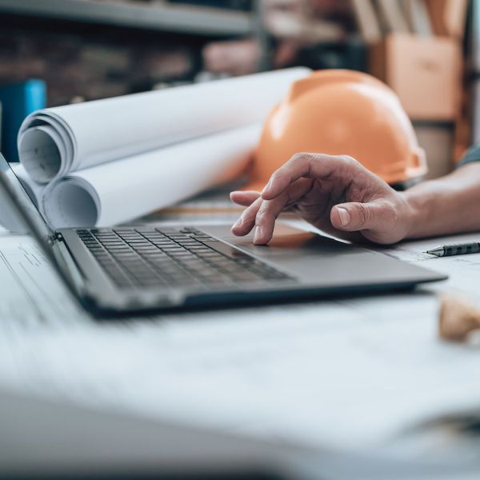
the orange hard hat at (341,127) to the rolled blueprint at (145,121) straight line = 0.9 ft
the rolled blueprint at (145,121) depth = 4.2 ft
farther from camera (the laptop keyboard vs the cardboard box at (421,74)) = the cardboard box
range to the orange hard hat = 4.3 ft
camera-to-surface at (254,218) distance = 3.4 ft
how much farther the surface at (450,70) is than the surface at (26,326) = 5.6 ft
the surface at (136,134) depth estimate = 4.2 ft
